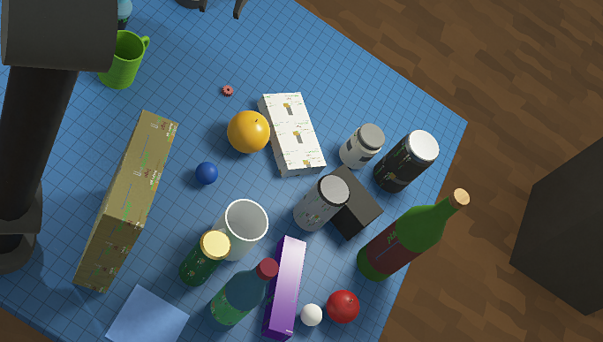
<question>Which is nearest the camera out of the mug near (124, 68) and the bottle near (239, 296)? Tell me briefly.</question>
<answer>The bottle is the nearer one.</answer>
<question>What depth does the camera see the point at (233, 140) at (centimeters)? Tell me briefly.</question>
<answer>Maybe 142 cm.</answer>
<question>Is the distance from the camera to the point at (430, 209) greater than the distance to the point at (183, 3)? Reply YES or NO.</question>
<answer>NO</answer>
